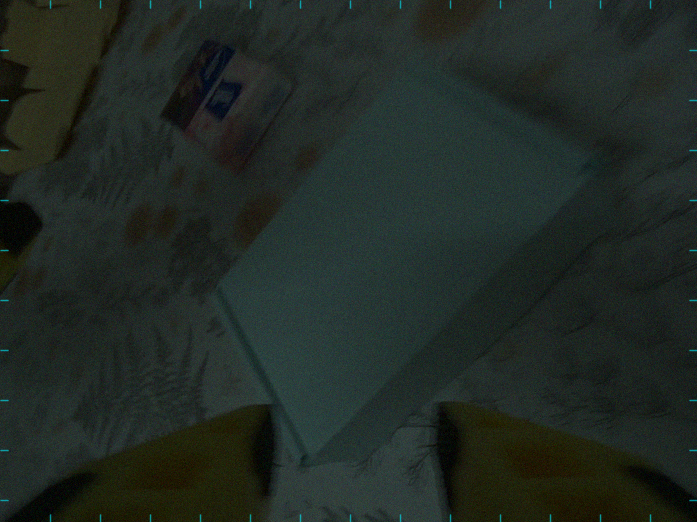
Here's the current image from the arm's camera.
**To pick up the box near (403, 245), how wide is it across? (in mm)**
149 mm

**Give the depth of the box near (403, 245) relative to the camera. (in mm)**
164 mm

